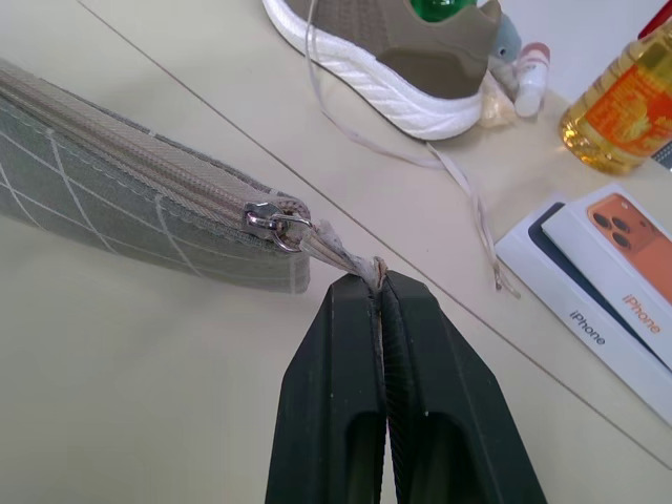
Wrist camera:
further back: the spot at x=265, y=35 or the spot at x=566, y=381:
spot at x=265, y=35
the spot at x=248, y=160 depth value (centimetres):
30.1
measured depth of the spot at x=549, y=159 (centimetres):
42.7
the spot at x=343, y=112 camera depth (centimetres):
36.4
